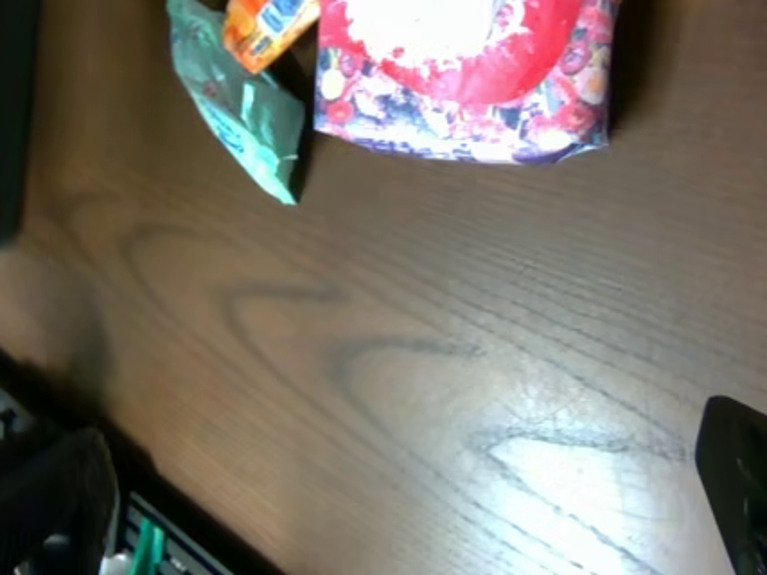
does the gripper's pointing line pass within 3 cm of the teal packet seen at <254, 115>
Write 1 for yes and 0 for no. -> 0
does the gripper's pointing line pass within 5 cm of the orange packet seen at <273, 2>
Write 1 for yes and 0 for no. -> 0
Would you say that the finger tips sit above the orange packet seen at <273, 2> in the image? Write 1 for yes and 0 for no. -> 0
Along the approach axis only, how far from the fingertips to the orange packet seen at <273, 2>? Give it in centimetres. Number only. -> 23.7
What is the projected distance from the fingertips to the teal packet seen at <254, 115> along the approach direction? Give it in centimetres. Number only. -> 22.3
